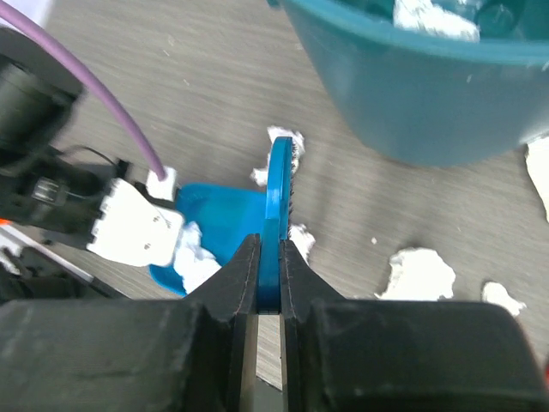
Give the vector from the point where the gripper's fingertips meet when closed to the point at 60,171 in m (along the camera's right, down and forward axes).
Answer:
(-0.160, -0.044, 0.102)

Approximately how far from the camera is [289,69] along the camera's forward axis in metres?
0.393

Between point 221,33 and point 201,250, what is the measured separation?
274 mm

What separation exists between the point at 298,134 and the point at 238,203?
0.105m

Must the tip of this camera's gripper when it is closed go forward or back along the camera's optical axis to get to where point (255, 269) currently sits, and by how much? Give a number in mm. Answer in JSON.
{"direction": "back", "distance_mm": 43}

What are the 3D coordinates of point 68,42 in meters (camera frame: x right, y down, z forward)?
(-0.312, -0.245, 0.499)

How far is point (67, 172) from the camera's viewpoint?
0.840 feet

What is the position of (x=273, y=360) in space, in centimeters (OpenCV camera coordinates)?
(-0.3, 17.1, 36.9)

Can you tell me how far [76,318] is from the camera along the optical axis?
0.109ft

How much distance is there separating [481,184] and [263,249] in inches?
11.30

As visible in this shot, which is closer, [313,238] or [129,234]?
[129,234]

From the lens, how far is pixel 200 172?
1.361ft

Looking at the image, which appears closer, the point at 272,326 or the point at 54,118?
the point at 54,118

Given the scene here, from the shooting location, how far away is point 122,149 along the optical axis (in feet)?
1.486

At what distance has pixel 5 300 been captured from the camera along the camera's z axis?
0.345m

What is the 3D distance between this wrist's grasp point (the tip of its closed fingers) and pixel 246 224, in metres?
0.233

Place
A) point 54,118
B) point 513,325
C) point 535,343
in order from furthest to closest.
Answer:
point 535,343 > point 54,118 > point 513,325

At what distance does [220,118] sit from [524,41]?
1.073 feet

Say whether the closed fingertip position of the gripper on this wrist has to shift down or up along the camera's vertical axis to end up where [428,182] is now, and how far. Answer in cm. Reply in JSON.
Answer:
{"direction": "up", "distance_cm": 4.2}

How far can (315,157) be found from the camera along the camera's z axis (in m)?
0.375

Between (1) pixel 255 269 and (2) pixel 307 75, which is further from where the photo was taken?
(2) pixel 307 75

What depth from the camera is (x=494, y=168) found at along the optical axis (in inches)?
12.71

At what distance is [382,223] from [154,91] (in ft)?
1.101

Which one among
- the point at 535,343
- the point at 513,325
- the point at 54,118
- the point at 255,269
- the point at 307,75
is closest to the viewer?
the point at 513,325

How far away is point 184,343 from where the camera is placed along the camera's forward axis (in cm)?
3.9

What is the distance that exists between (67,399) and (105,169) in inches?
11.02

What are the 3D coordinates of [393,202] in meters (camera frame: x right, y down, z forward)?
(0.122, -0.004, 0.347)
